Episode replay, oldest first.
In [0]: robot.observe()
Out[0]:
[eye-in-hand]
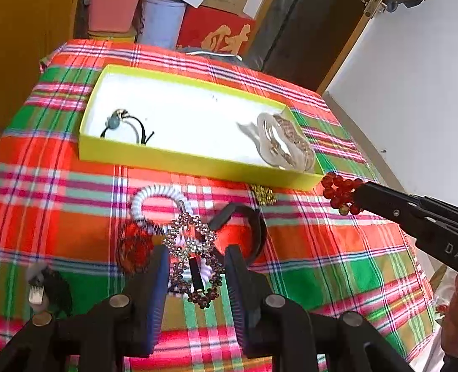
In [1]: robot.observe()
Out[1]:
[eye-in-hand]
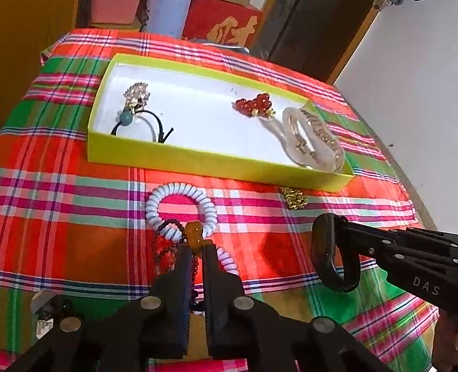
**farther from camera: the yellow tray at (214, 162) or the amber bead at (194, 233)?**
The yellow tray.

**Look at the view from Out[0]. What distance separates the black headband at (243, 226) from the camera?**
Roughly 25 centimetres.

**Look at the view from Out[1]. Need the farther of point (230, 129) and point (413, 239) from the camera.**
Point (230, 129).

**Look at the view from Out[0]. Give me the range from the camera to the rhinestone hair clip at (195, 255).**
Roughly 12 centimetres.

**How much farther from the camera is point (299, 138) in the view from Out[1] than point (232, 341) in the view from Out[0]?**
12 centimetres.

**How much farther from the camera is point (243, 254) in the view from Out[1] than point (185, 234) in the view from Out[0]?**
7 centimetres.

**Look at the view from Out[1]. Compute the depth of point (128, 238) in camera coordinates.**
Roughly 17 centimetres.

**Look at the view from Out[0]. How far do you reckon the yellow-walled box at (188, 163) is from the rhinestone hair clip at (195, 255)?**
Roughly 14 centimetres.

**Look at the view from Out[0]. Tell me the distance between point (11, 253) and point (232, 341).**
Roughly 18 centimetres.

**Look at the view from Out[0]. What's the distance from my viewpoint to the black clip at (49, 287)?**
Roughly 13 centimetres.

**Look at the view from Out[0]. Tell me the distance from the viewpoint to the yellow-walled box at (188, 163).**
Roughly 25 centimetres.

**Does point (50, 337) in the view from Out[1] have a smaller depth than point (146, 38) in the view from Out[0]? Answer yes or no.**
Yes.

